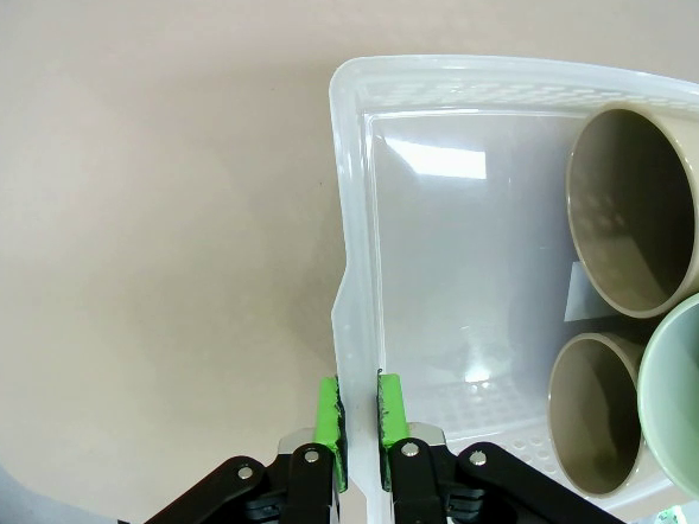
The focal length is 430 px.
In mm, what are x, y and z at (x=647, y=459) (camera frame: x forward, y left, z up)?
(130, -121, -79)

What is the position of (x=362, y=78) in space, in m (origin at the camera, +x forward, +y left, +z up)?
(0.118, -0.004, 0.053)

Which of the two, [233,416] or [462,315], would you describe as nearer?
[462,315]

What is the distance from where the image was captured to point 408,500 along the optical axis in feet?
0.27

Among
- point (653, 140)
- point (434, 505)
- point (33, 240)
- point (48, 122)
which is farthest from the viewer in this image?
point (33, 240)

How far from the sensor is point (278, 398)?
26.2 centimetres

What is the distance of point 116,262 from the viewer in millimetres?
237

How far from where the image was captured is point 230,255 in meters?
0.23

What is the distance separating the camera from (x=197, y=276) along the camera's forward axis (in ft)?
0.78

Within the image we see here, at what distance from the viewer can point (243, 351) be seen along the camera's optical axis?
0.25 m

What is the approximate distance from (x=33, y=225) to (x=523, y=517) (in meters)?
0.30

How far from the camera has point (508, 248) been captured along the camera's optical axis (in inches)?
8.15

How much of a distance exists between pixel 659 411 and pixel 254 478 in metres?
0.14

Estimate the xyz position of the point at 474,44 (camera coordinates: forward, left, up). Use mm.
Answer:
(185, -61, 106)

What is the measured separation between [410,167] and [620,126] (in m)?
0.10

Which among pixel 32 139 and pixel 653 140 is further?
pixel 32 139

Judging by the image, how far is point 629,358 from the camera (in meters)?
0.15

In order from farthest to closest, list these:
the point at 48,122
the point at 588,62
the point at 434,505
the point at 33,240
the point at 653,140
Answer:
the point at 33,240, the point at 48,122, the point at 588,62, the point at 653,140, the point at 434,505

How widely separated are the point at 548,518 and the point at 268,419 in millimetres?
223

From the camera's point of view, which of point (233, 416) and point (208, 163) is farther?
point (233, 416)

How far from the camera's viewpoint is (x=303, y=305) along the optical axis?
0.24 m

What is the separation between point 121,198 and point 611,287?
25.9 cm

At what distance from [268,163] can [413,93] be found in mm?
92
